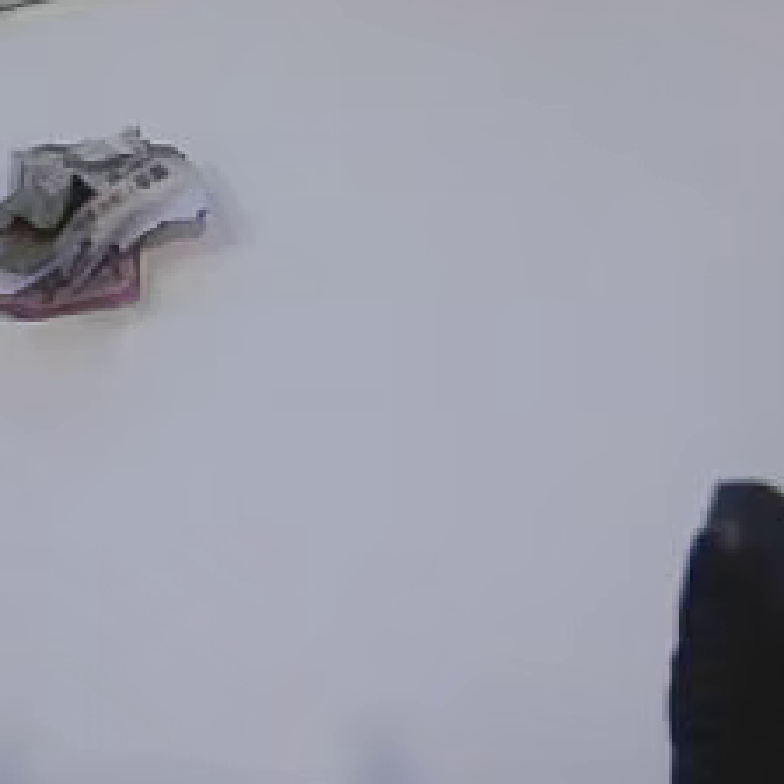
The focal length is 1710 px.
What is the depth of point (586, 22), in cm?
44.4
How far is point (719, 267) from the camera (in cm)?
39.5
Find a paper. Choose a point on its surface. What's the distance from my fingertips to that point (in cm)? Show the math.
Where the fingertips would meet: pixel (263, 539), depth ≈ 12.1 cm
Paper: pixel (57, 246), depth ≈ 37.7 cm
Forward = object depth - fingertip depth = 37.7 - 12.1 = 25.6 cm
Right of the fingertips ≈ -4.8 cm
Down from the fingertips ≈ -1.1 cm
Distance = √(forward² + right² + down²) = √(25.6² + (-4.8)² + (-1.1)²) = 26.1 cm
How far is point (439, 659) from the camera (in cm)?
34.1
